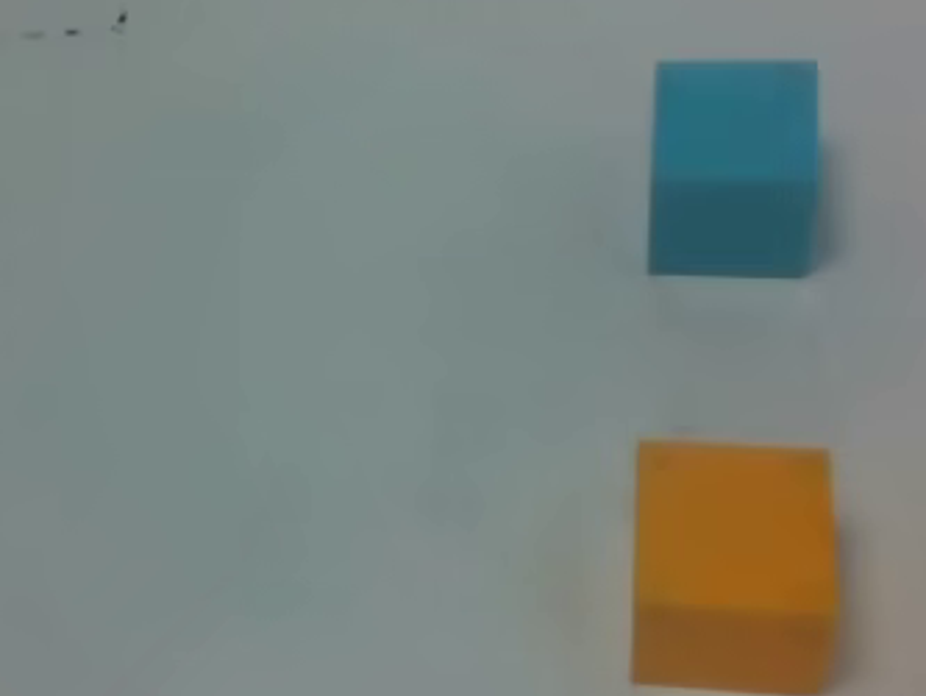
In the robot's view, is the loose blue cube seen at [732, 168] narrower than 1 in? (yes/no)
no
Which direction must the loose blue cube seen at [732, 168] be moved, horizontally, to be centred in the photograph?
left
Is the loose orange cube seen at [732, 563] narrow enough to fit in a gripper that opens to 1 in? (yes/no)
no
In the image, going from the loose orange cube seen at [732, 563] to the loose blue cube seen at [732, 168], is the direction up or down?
up
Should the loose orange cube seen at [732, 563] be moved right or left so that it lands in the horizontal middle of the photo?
left
